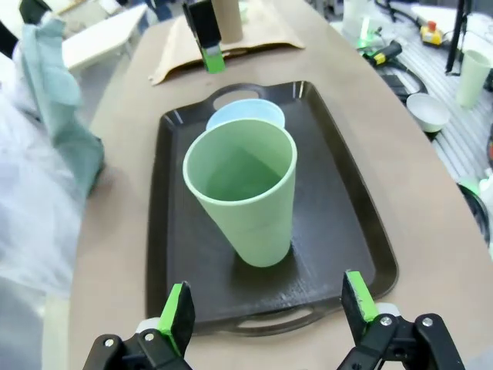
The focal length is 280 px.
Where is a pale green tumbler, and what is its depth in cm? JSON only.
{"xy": [240, 165], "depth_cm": 27.1}
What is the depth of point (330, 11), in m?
2.64
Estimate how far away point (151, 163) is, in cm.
46.4
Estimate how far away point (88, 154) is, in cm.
42.7
